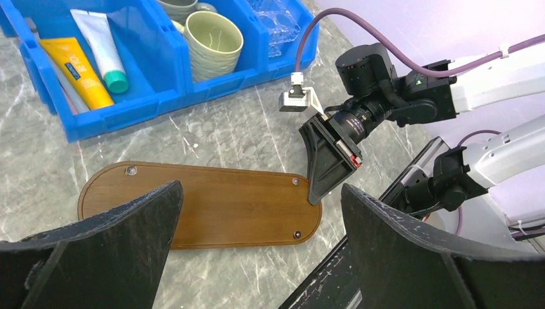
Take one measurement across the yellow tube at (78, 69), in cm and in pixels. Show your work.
Physical size ≈ 3.6 cm
Endpoints: (67, 78), (89, 62)
Size in the image = sqrt((89 - 67)^2 + (78 - 62)^2) = 27 px
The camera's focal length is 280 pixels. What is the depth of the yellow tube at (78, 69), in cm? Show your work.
Depth = focal length * physical size / size in the image = 280 * 3.6 / 27 = 37.3 cm
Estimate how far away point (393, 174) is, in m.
0.601
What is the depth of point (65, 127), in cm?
30.1
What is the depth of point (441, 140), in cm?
75.6
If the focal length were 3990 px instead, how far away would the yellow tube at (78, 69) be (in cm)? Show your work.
Depth = focal length * physical size / size in the image = 3990 * 3.6 / 27 = 532.0 cm
